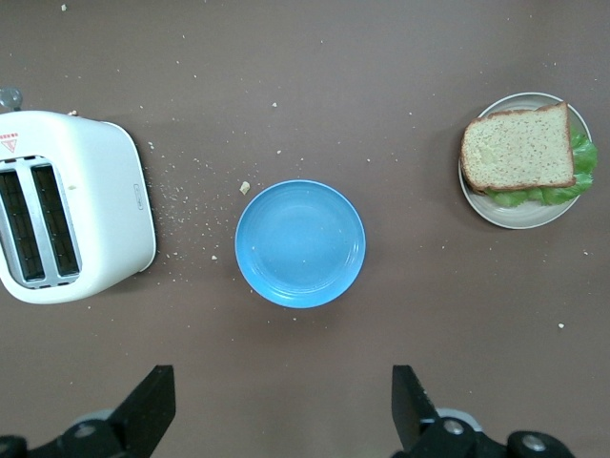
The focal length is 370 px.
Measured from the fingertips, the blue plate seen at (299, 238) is 41.4 centimeters away.
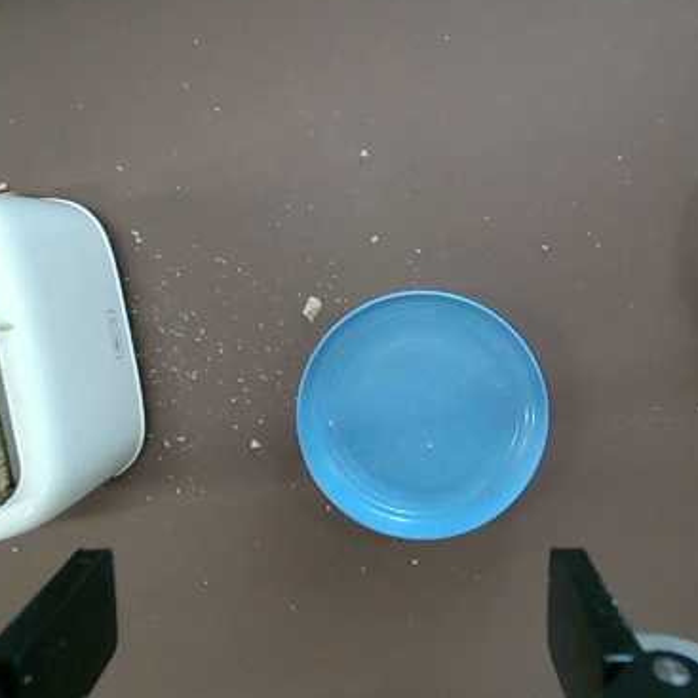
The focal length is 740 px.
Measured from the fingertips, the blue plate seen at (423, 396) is 43.2 centimeters away.
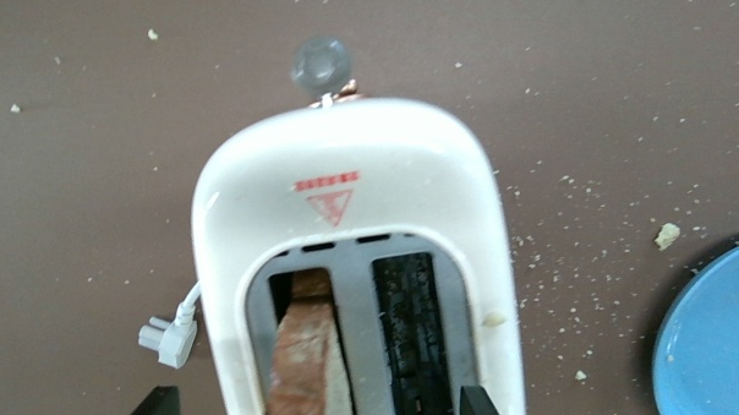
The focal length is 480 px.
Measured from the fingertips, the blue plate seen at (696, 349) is 32.7 centimeters away.
